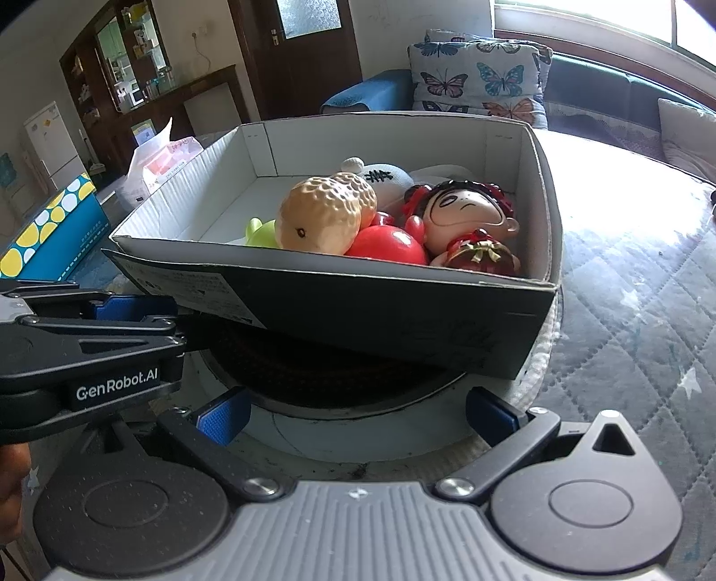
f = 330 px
Q1. Locate a red ball and estimate the distance from the camera (cm). Answer "absent" if you can't see it.
A1. column 386, row 245, 16.1 centimeters

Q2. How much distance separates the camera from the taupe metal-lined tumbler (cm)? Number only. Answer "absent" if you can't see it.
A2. absent

